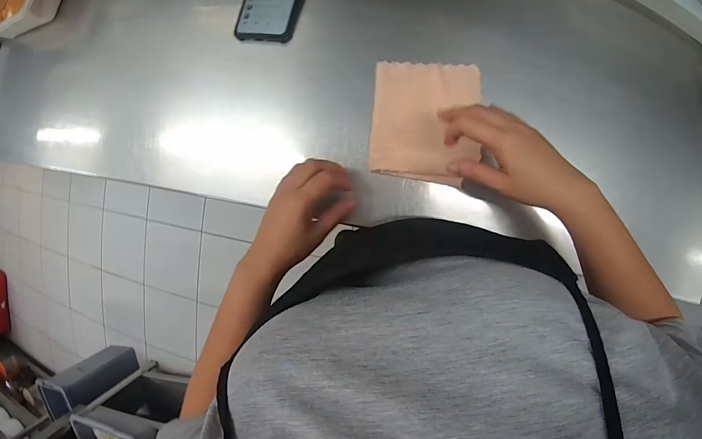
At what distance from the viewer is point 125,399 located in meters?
1.15

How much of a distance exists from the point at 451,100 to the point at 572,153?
0.34 meters

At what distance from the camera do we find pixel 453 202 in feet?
1.42

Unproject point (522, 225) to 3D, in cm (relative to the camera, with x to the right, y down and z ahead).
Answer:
(20.4, 0.5, 39.8)

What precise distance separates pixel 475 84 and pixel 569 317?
1.060 ft

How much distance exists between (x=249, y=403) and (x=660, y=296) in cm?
34.9

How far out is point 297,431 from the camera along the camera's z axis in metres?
0.16

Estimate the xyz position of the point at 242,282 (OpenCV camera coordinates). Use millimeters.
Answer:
(-108, 61, 345)

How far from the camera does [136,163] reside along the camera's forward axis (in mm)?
1319

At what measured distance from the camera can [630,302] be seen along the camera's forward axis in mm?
234

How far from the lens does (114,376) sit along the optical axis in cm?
114.0

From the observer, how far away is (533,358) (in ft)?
0.49

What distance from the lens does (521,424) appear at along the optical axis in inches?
5.18

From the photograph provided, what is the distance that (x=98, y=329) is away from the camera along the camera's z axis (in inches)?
60.52

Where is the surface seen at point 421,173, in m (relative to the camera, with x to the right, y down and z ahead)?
(0.081, -0.054, 0.413)
